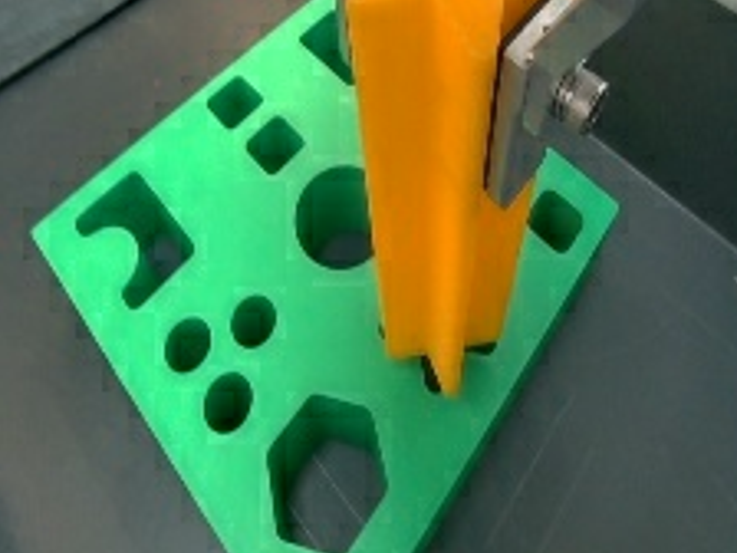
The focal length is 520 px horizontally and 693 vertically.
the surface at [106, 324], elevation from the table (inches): 2.0
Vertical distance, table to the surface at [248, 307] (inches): 1.7
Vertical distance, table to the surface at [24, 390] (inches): 0.0
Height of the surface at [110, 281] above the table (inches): 2.0
